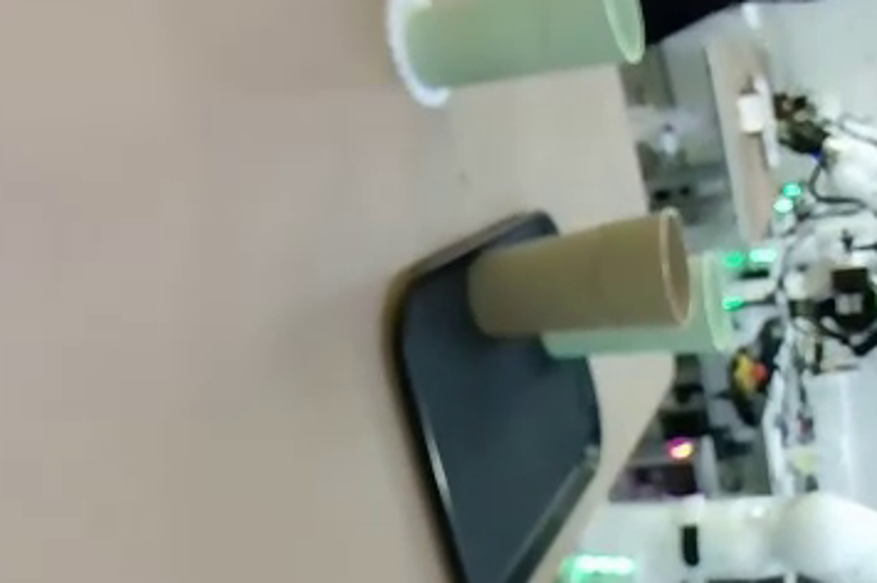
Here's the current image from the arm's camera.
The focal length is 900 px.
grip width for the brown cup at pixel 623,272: 6.9 cm
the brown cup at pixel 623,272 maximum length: 17.0 cm
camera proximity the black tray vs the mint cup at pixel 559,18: the mint cup
